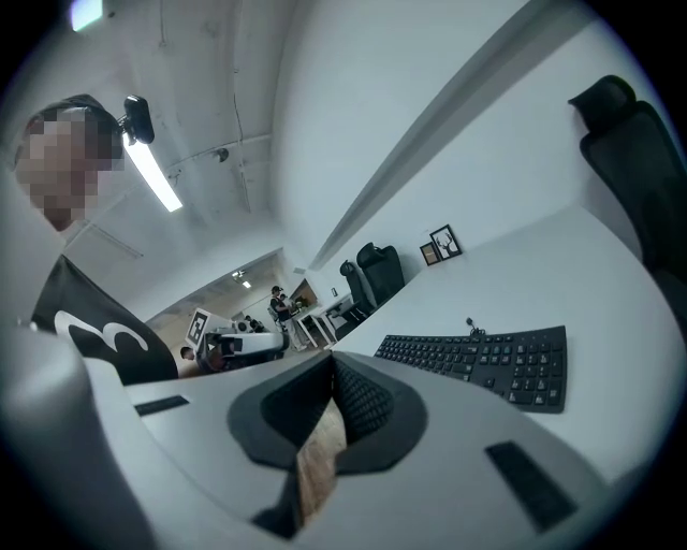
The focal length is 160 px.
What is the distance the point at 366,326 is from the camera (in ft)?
2.68

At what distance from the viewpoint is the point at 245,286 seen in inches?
181.40

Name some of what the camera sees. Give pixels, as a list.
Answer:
- keyboard (483, 364)

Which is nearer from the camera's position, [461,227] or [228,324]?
[228,324]

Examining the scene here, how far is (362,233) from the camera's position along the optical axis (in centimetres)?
166.2

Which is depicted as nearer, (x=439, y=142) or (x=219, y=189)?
(x=439, y=142)

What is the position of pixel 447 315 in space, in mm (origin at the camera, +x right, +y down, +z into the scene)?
(346, 128, 457)

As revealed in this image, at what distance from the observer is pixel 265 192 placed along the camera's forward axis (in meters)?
2.93

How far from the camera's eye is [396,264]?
1224mm

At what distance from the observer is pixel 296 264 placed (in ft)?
10.62

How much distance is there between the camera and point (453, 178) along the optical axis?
0.74 m

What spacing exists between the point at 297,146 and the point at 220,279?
2.68 metres

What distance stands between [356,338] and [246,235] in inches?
128.89

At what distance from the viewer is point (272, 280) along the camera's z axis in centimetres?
495.8

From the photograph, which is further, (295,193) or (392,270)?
(295,193)

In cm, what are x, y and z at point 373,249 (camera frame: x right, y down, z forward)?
(27.9, -20.9, 130.6)

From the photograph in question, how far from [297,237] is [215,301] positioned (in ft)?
11.49

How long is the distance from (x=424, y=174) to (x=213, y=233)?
3.67m
